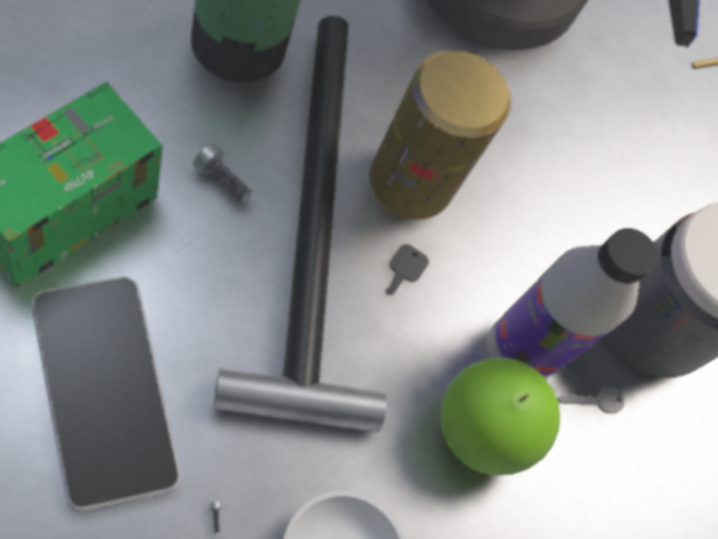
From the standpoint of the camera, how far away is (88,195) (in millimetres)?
606

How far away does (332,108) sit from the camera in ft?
2.384

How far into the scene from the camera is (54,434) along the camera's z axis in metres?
0.597

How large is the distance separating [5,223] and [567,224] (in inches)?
16.33

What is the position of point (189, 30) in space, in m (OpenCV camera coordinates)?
(-0.132, -0.187, 0.758)

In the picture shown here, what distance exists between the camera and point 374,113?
0.765 m

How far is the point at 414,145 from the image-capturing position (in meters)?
0.654

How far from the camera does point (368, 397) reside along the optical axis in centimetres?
63.7

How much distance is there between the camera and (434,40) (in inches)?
31.83

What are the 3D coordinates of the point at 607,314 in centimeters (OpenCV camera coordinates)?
(14.6, 2.7, 59.5)

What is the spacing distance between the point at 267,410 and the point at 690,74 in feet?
1.571

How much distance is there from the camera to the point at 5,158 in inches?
23.49

